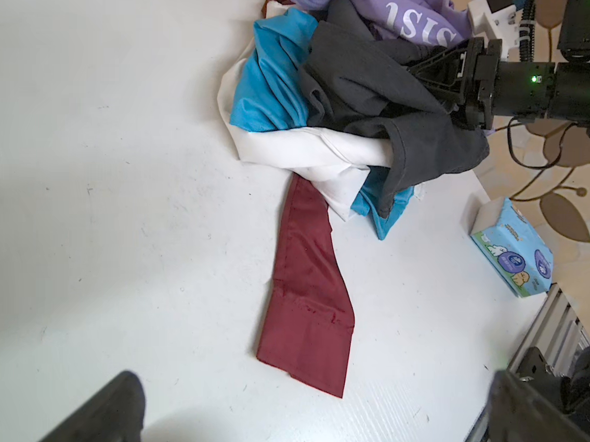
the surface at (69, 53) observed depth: 34.4 cm
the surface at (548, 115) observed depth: 35.6 cm
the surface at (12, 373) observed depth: 24.3 cm
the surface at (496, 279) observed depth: 58.0 cm
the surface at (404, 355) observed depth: 41.5 cm
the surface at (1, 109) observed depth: 29.6 cm
